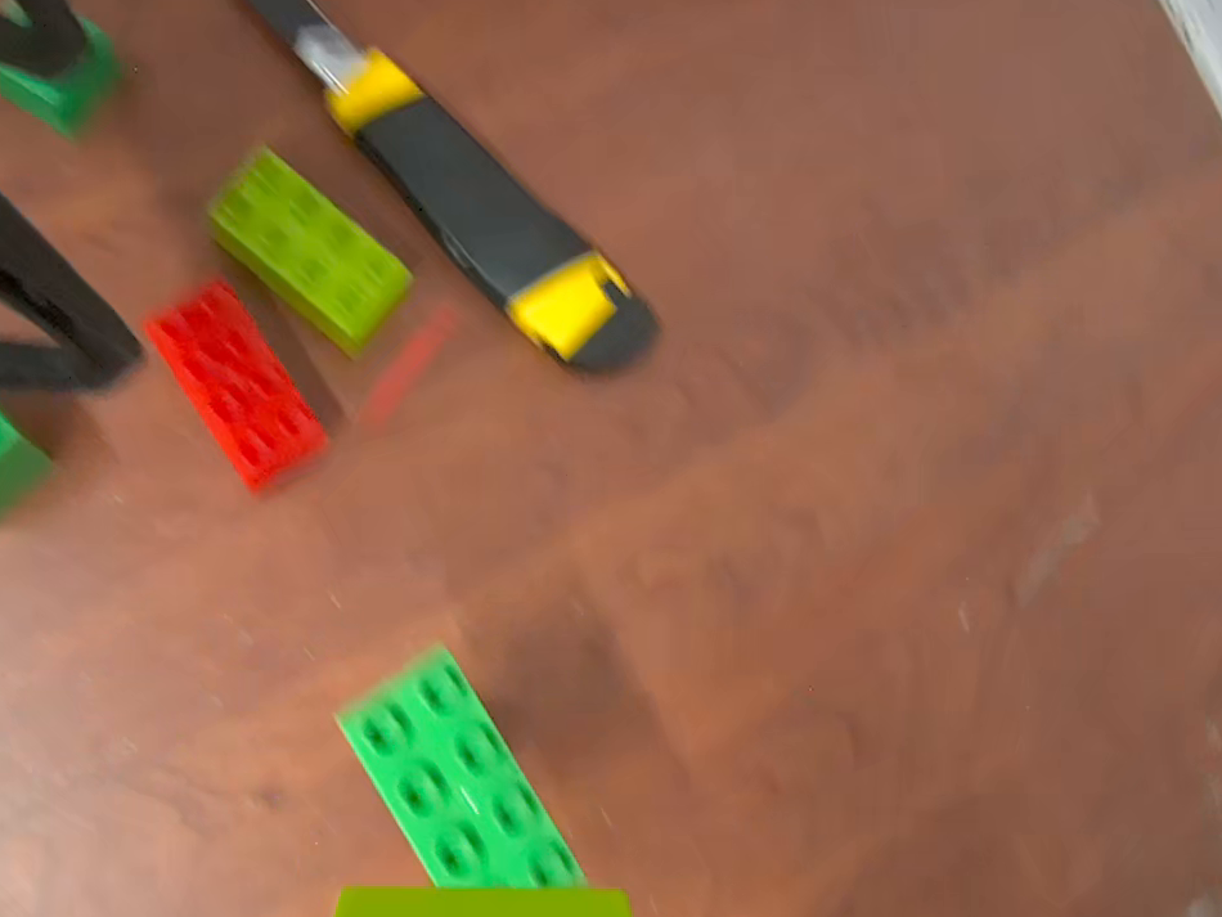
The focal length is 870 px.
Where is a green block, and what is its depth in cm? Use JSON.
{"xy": [282, 226], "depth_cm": 29.9}
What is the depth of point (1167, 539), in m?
0.366
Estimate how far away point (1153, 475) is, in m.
0.369
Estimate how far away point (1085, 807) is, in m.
0.344
